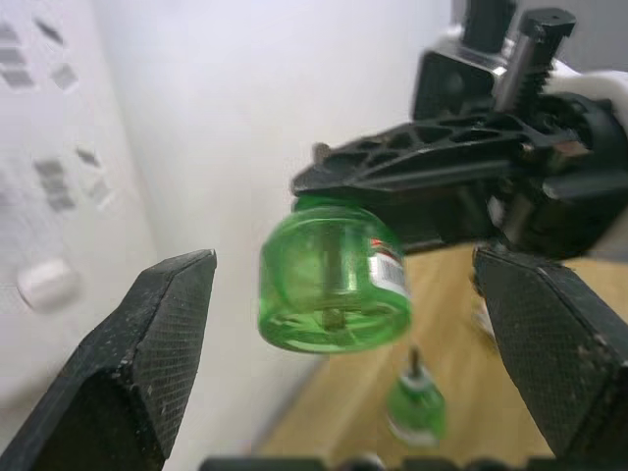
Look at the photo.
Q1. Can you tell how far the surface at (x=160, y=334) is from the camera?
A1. 7 centimeters.

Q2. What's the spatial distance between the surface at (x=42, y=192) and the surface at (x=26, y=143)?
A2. 2 centimeters.

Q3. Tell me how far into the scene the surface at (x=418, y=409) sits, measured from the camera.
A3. 29 centimeters.

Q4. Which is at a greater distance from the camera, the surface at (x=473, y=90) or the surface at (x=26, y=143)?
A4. The surface at (x=473, y=90).

